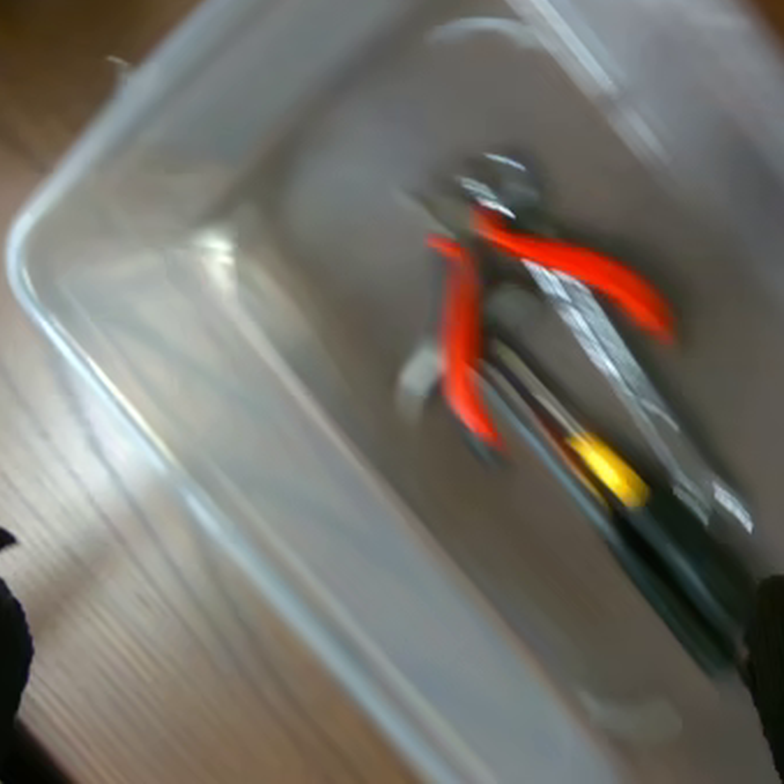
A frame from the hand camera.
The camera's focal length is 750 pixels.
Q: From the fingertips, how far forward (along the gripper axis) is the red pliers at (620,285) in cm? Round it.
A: 19
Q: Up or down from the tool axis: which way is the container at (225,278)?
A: down
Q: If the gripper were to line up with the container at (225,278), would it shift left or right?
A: left
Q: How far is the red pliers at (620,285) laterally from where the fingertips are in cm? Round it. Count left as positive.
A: -9
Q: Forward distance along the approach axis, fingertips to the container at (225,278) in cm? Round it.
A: 22
